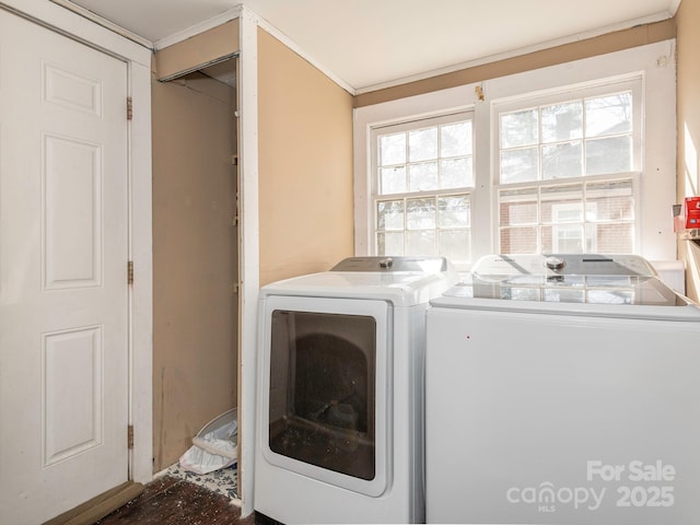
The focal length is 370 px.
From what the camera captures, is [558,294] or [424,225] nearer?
[558,294]

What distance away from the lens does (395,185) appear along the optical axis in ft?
9.02

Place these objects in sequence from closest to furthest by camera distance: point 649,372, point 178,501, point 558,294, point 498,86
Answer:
point 649,372 < point 558,294 < point 178,501 < point 498,86

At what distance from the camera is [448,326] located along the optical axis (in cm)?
121

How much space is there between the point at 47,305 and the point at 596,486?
7.22 ft

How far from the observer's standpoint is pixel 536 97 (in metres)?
2.25

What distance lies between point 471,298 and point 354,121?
1964 millimetres

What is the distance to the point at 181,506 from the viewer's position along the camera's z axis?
6.02 feet

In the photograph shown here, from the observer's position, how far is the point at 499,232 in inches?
93.9

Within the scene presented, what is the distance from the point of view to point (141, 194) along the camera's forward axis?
2033mm

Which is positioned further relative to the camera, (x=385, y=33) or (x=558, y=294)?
(x=385, y=33)

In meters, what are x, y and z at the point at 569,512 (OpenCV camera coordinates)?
(0.62, 0.71, 1.05)

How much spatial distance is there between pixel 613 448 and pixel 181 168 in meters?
2.38

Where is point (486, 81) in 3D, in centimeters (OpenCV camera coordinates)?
(85, -114, 233)

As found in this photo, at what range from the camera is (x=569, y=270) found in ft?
5.83

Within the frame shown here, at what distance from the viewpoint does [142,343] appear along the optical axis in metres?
2.04

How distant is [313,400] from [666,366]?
46.7 inches

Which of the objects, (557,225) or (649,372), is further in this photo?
(557,225)

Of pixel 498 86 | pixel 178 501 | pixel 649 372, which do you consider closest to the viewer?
pixel 649 372

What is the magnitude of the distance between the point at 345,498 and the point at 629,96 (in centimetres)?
249

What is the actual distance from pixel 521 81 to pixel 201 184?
2.06m

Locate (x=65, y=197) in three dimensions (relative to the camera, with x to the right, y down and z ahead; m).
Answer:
(-1.34, -0.31, 1.75)

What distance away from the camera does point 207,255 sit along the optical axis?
2.41 metres
